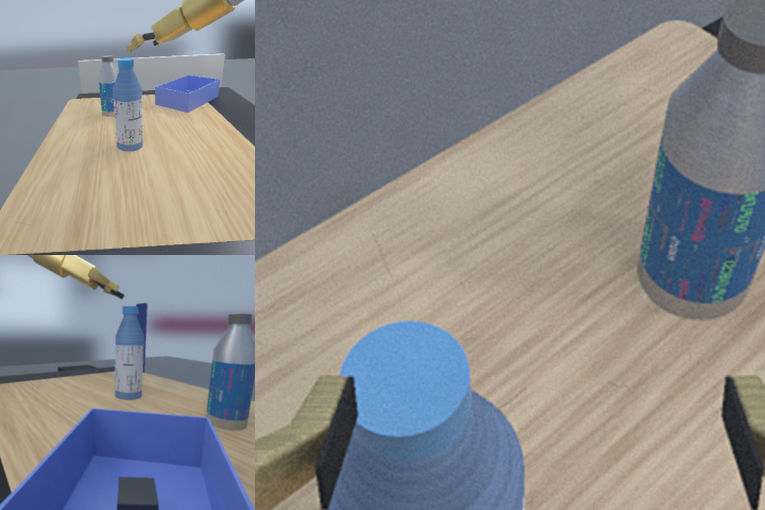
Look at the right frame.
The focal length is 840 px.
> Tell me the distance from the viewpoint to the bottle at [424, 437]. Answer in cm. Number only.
18.8
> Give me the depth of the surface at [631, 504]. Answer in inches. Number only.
14.1
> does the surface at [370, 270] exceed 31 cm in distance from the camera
Yes.
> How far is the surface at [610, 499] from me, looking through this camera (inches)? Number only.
14.2
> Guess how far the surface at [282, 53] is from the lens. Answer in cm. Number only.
148.5
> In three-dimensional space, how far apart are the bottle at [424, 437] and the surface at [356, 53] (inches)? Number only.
54.3
